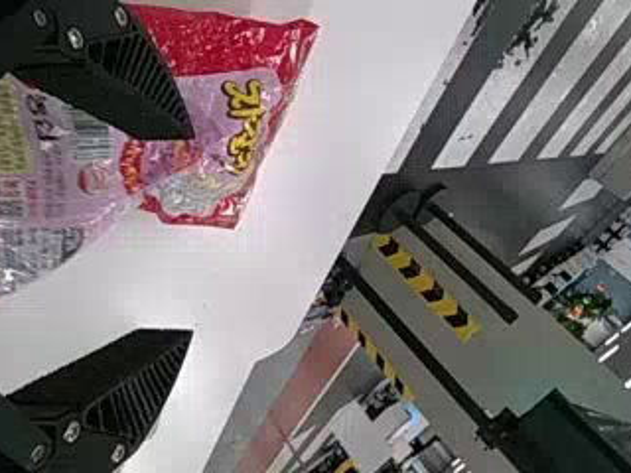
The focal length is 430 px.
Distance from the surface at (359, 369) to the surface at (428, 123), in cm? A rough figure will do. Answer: 380 centimetres
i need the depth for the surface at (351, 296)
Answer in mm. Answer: 2806 millimetres
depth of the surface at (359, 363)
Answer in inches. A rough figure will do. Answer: 195 inches
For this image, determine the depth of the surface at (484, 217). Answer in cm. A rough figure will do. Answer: 379 centimetres
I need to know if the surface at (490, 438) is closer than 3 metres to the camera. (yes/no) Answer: yes
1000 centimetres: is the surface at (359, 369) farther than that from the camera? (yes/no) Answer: no
